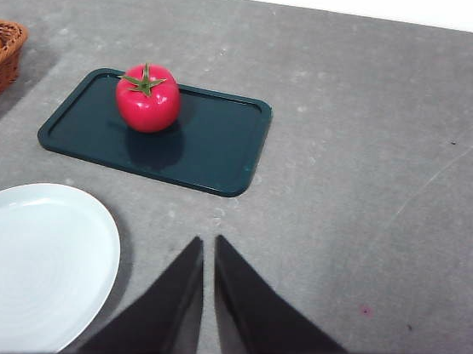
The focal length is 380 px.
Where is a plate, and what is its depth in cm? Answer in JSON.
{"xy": [25, 262], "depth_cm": 36.2}
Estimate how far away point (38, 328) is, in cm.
32.3
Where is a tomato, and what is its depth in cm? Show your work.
Location: (147, 90)
Edges: (147, 64), (147, 132)
Size in pixels = 132 - 64 = 68 px
Physical size ≈ 8.1 cm
Distance = focal length × physical size / size in pixels = 380 × 8.1 / 68 = 45.3 cm
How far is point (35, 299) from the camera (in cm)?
33.9
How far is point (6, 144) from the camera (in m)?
0.47
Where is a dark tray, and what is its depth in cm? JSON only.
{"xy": [209, 151], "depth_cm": 45.4}
